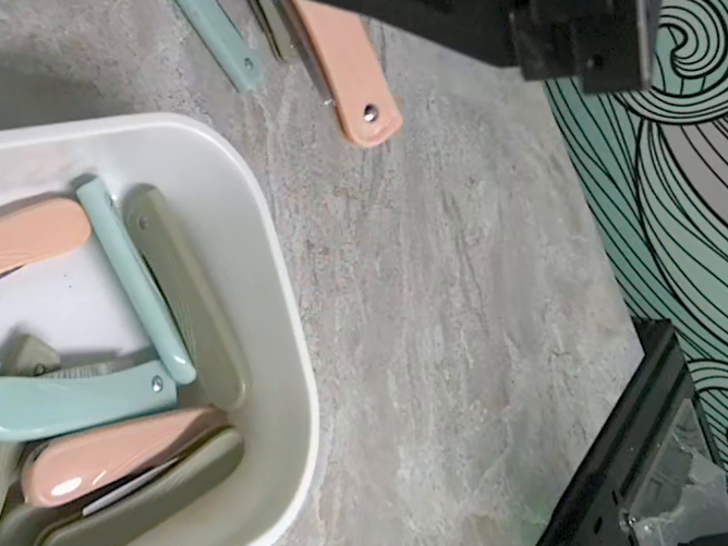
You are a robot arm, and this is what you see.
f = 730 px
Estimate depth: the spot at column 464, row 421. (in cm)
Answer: 51.1
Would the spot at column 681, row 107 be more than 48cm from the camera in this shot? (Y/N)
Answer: Y
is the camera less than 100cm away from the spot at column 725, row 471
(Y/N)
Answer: Y
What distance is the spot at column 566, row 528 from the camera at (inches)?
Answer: 22.6
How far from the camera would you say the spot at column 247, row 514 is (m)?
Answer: 0.299
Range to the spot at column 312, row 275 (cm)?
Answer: 42.3
